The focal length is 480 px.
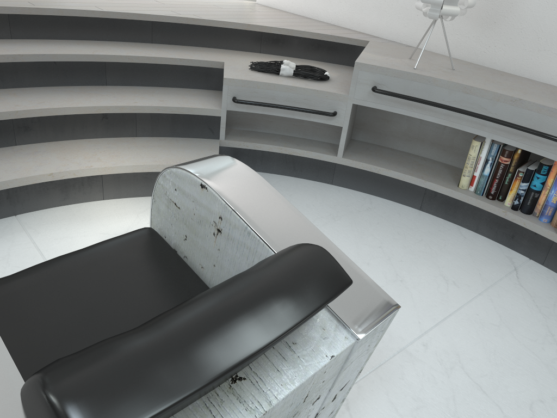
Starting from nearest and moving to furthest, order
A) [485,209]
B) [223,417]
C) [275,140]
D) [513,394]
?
[223,417] → [513,394] → [485,209] → [275,140]

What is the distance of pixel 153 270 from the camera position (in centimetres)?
122

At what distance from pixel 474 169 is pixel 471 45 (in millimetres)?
789

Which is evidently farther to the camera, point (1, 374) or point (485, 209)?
point (485, 209)

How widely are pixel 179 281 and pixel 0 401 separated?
1.87 ft

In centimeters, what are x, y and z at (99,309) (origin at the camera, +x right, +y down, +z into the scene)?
(-40, 26, 108)

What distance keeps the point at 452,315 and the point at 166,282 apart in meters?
1.17

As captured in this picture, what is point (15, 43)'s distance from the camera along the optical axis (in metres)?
2.63

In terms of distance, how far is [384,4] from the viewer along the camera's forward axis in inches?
122

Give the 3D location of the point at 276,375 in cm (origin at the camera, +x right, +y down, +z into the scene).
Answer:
(0, 31, 82)

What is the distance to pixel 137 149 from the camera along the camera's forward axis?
2424 millimetres

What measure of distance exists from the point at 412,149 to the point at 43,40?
222 centimetres

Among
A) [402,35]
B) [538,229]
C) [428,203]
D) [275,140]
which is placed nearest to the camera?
[538,229]

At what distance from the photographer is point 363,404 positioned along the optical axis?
4.71ft

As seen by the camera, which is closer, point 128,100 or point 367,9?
point 128,100

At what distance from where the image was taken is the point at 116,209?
223 cm

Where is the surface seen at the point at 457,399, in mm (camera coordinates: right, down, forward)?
(553, 634, 1491)

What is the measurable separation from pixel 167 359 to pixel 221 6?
3393 mm

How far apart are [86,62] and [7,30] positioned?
0.50 m

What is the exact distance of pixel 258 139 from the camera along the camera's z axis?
2.74 meters

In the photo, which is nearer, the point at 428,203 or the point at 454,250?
the point at 454,250

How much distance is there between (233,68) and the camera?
8.84 feet

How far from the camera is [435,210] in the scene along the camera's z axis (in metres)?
2.53
